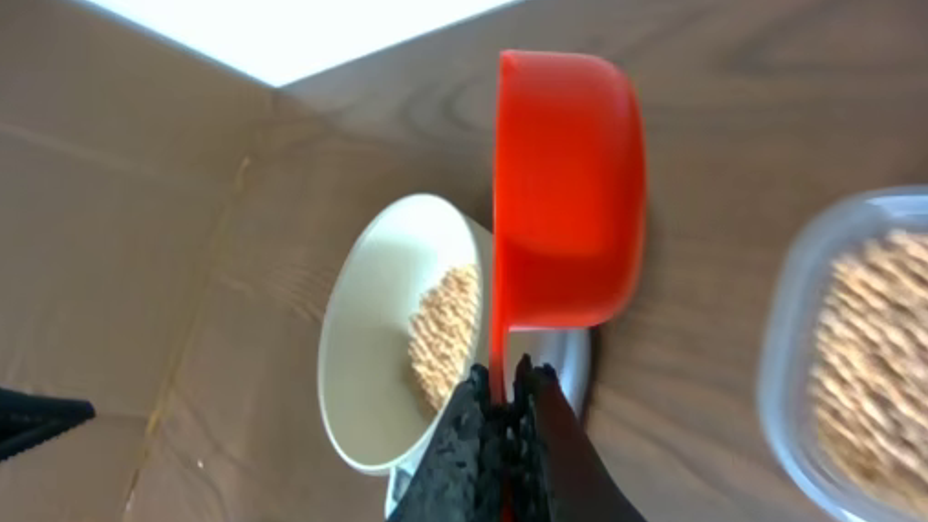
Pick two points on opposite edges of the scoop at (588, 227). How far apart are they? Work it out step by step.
Physical span ≈ 2.5 cm
Edge pixels: (494, 225), (643, 229)
Apparent span = √((643 - 494)² + (229 - 225)²) = 149 px
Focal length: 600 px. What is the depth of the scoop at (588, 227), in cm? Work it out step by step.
Depth = focal length · physical span / apparent span = 600 · 2.5 / 149 = 10.1 cm
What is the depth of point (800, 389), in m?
0.218
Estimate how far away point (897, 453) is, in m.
0.197
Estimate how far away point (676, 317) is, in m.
0.336
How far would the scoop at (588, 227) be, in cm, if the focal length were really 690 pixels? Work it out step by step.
Depth = focal length · physical span / apparent span = 690 · 2.5 / 149 = 11.6 cm
